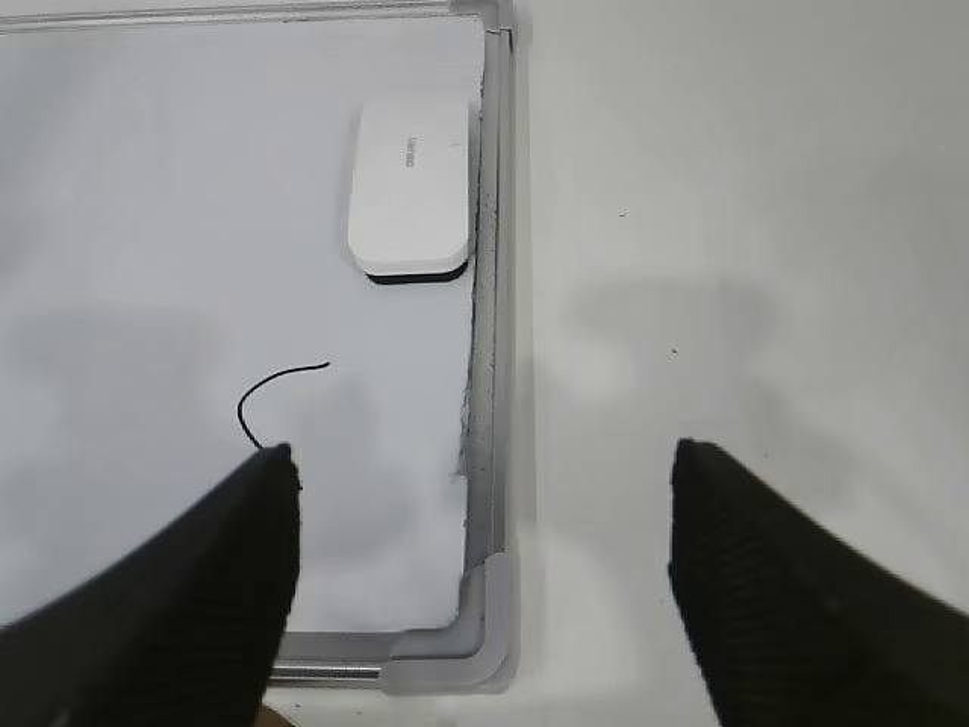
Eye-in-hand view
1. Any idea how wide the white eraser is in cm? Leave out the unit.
6.1
